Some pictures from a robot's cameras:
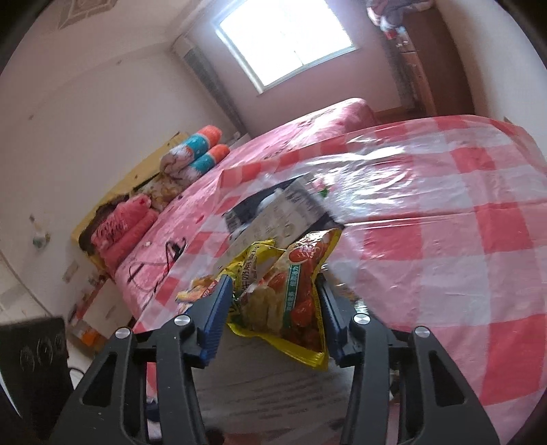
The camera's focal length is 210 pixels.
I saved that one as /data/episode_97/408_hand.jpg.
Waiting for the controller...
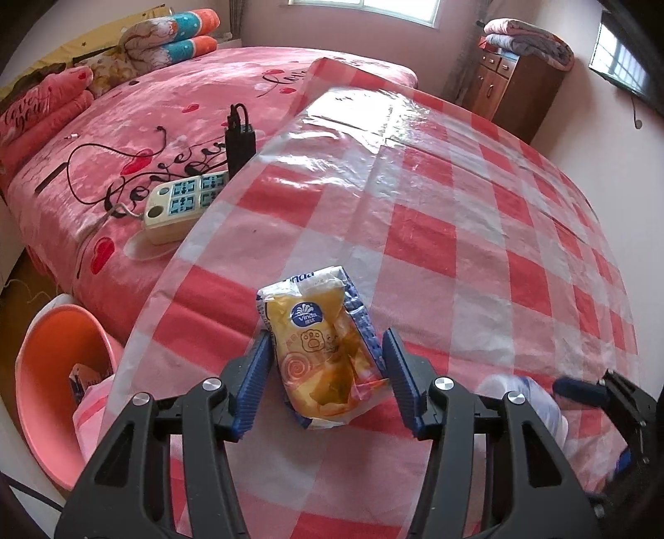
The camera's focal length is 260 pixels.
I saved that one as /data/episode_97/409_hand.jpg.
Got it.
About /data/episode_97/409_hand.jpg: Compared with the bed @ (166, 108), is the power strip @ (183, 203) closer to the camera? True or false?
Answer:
True.
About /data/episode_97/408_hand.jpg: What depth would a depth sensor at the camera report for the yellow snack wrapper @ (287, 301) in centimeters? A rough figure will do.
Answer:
10
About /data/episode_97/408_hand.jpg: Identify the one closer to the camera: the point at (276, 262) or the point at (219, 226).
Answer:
point at (276, 262)
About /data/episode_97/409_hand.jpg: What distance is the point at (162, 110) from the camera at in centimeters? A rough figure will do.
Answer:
51
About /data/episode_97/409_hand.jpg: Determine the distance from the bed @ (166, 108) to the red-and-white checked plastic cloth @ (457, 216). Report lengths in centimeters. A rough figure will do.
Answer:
79
